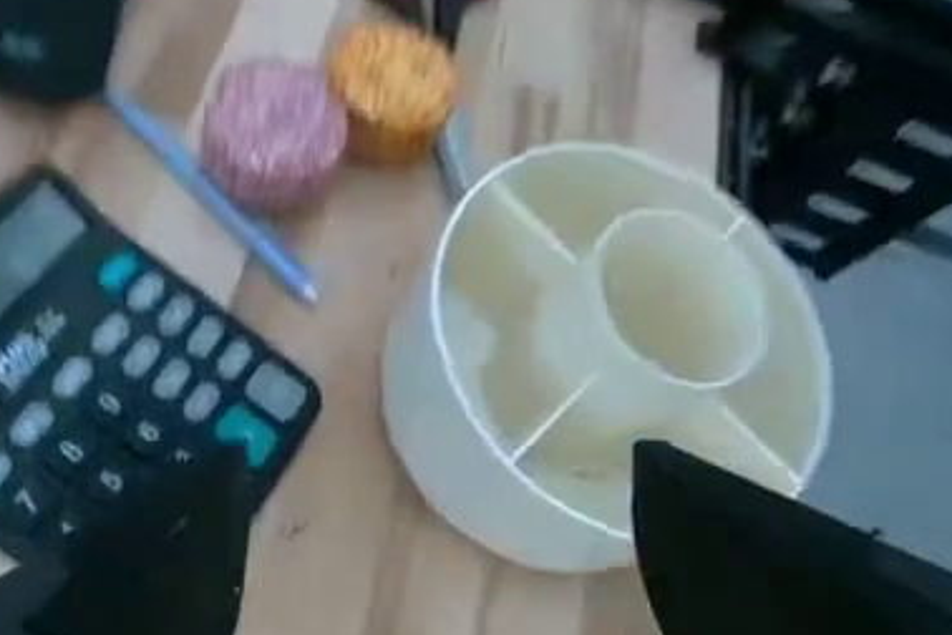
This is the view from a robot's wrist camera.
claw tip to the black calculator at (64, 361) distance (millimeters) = 221
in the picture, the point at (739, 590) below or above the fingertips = below
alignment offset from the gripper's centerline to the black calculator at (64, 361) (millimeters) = left by 122; down by 51
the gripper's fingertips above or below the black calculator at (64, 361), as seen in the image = below
